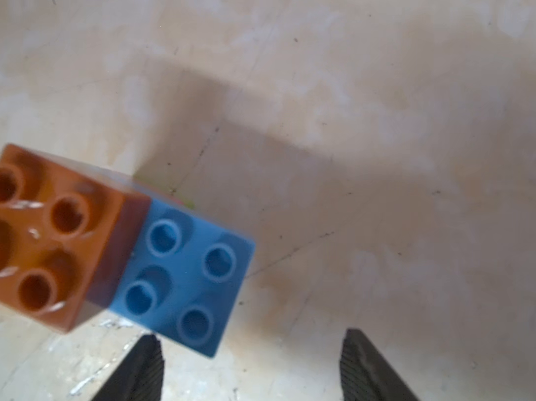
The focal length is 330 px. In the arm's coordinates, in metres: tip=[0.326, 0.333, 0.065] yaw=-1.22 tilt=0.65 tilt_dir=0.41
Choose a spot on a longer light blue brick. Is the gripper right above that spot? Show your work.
Longer light blue brick: at (185, 284)
Going straight down, the gripper lands at: (253, 318)
Offset right in the picture ≈ -0.017 m
Offset up in the picture ≈ 0.021 m
Picture right, in the arm's axes = (cos(yaw), sin(yaw)) = (cos(-1.22), sin(-1.22)) = (0.344, -0.939)
Picture up, in the arm's axes = (-sin(yaw), cos(yaw)) = (0.939, 0.344)
Move = offset right · picture right + offset up · picture up = -0.017 · (0.344, -0.939) + 0.021 · (0.939, 0.344) = (0.014, 0.023) m
Goal = tip + move = (0.326, 0.333) + (0.014, 0.023) = (0.340, 0.356) m
Distance to move = √(0.014² + 0.023²) = 0.027 m
Lined up (within 0.02 m)? 0.027 ≥ 0.02, so no
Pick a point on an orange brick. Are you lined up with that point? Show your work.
Orange brick: at (37, 234)
Going straight down, the gripper lands at: (253, 318)
Offset right in the picture ≈ -0.046 m
Offset up in the picture ≈ 0.033 m
Picture right, in the arm's axes = (cos(yaw), sin(yaw)) = (cos(-1.22), sin(-1.22)) = (0.344, -0.939)
Picture up, in the arm's axes = (-sin(yaw), cos(yaw)) = (0.939, 0.344)
Move = offset right · picture right + offset up · picture up = -0.046 · (0.344, -0.939) + 0.033 · (0.939, 0.344) = (0.015, 0.055) m
Goal = tip + move = (0.326, 0.333) + (0.015, 0.055) = (0.341, 0.388) m
Distance to move = √(0.015² + 0.055²) = 0.057 m
Lined up (within 0.02 m)? 0.057 ≥ 0.02, so no
